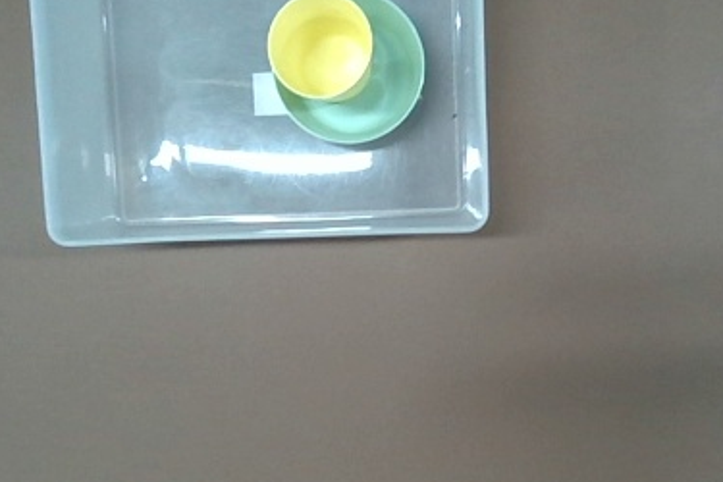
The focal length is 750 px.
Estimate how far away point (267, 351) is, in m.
0.650
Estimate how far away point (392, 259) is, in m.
0.644
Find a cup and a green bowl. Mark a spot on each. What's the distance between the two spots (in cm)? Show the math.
Cup: at (319, 43), depth: about 55.2 cm
Green bowl: at (357, 120), depth: about 58.5 cm
Gap across the image: about 5.7 cm
Depth gap = 58.5 - 55.2 = 3.3 cm
Distance = sqrt(gap across the image^2 + depth gap^2) = sqrt(5.7^2 + 3.3^2) = 6.6 cm
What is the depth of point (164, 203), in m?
0.640
